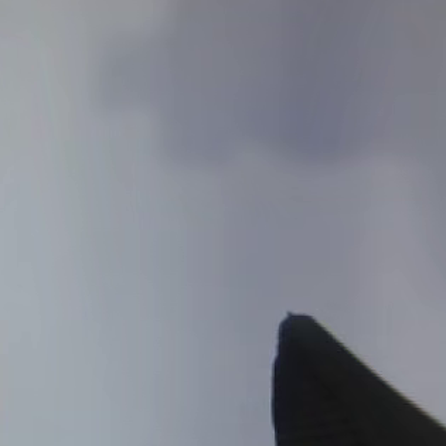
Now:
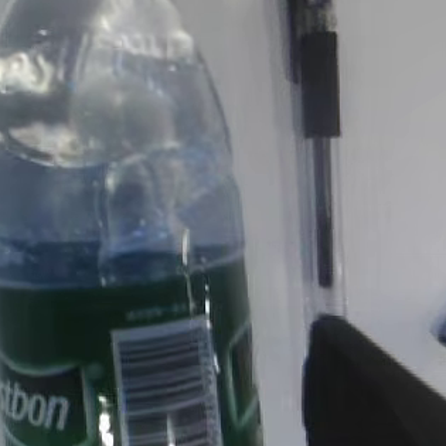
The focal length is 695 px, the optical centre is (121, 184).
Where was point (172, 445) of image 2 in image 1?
out of view
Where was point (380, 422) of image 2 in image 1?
on the gripper
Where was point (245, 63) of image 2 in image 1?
out of view
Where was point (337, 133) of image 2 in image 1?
out of view
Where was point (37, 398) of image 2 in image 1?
out of view
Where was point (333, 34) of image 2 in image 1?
out of view
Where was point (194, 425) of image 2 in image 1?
out of view
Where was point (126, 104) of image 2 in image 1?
out of view
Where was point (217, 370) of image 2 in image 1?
out of view
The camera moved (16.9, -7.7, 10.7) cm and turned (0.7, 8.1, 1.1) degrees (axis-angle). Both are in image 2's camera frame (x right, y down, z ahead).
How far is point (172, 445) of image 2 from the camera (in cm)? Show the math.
Same point in image 1: out of view, so can't triangulate
Estimated depth ≈ 13.5 cm
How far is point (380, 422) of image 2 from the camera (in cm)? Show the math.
Same point in image 1: it moves with the camera, so can't triangulate
Estimated depth ≈ 8.9 cm
